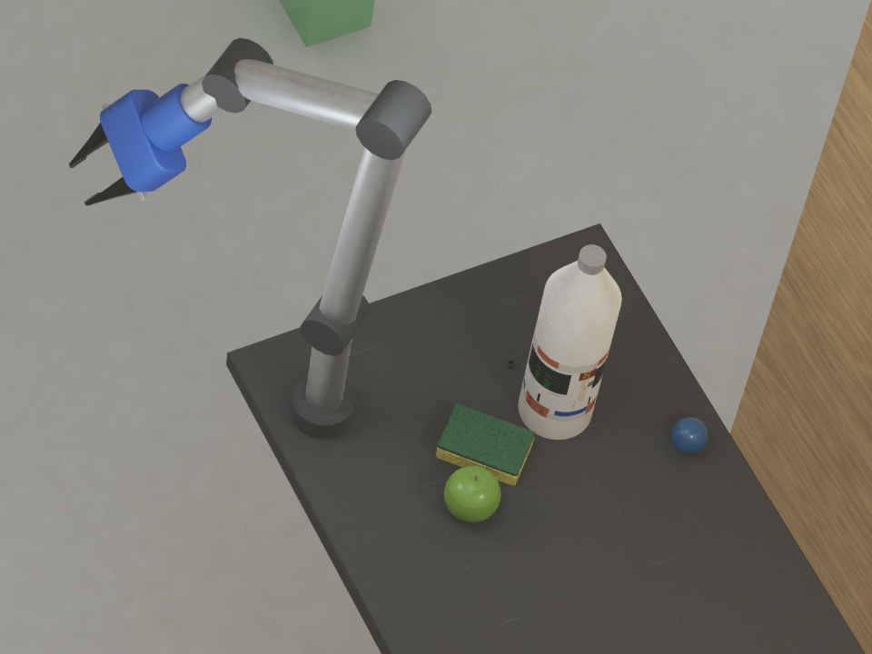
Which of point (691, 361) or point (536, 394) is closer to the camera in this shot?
point (536, 394)

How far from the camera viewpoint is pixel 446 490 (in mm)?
4037

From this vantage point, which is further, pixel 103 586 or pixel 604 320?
pixel 103 586

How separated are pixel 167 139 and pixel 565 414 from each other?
570 mm

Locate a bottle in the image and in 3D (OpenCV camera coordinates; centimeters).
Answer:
[569, 347], at (15.1, 2.3, 398.1)

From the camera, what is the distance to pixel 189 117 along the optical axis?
12.814 feet

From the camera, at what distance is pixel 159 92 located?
5.39 meters

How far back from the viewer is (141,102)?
3954mm

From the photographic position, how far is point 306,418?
4079 millimetres

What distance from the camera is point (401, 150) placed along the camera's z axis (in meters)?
3.62

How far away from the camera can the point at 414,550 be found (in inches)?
158.75

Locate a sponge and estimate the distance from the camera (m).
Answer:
[485,443], 4.091 m

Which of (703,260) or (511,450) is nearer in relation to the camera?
(511,450)

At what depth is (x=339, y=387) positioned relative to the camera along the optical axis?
4049 mm

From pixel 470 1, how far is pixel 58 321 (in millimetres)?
891

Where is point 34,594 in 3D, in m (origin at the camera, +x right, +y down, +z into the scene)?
(-0.554, 0.369, 4.876)

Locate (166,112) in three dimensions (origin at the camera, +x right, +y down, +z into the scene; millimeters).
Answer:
(-298, -238, 3909)

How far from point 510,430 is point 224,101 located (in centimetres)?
53.7

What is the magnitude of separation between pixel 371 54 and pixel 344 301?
1.63 m
